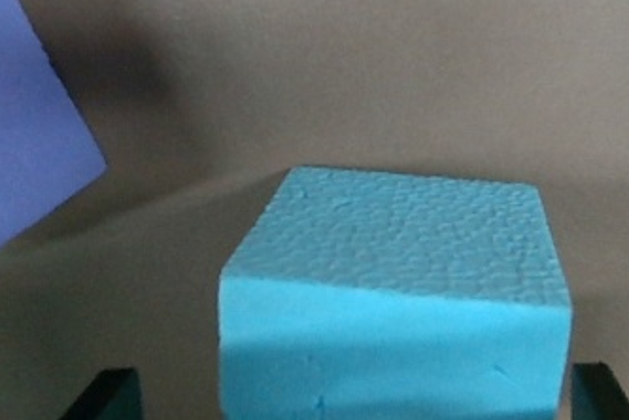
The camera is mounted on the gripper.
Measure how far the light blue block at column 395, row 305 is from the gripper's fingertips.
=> 5cm
